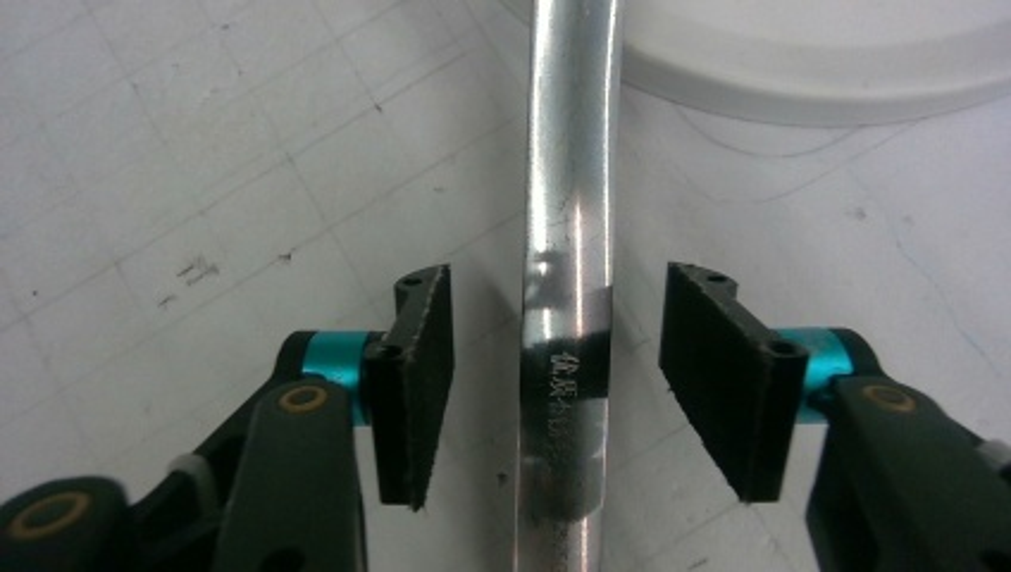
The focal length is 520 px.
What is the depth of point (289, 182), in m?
0.119
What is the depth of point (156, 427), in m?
0.116
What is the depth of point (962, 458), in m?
0.055
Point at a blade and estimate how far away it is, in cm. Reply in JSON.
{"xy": [578, 46], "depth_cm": 8.8}
